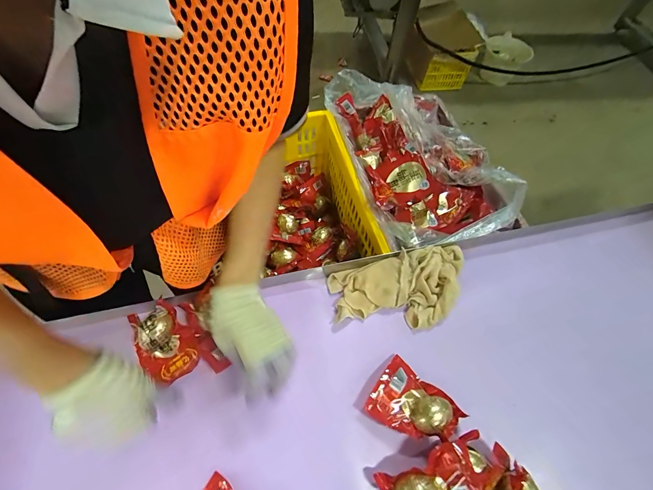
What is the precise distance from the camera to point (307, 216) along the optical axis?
33.19 inches

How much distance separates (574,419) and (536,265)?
0.388 meters

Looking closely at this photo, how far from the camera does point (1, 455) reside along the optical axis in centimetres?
38.8

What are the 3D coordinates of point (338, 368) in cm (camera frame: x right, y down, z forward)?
(1.9, 18.5, 46.5)

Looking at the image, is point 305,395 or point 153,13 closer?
point 153,13

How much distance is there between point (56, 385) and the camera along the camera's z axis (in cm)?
29.3

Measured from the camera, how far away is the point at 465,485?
0.366 m

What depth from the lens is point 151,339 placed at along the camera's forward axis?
429mm

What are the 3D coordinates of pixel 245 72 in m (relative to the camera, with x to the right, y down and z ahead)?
(-0.051, -0.109, 0.197)

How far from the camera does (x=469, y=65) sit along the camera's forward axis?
179.2cm

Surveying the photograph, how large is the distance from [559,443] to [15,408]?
1.110m

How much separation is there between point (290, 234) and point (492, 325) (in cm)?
66.4

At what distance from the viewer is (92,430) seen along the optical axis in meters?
0.304

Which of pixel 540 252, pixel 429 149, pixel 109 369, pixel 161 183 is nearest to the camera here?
pixel 161 183

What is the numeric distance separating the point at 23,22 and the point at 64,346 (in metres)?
0.273

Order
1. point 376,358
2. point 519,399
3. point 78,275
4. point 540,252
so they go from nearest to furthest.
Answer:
point 78,275 < point 376,358 < point 540,252 < point 519,399

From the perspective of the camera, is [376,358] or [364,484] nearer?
[364,484]

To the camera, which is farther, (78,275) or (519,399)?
(519,399)

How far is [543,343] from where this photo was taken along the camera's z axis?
0.825m

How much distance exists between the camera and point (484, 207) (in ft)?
2.250

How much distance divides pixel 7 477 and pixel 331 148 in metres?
0.792

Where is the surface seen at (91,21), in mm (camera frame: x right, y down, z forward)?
(-102, -97, 136)

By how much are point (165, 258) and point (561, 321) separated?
90.2 centimetres
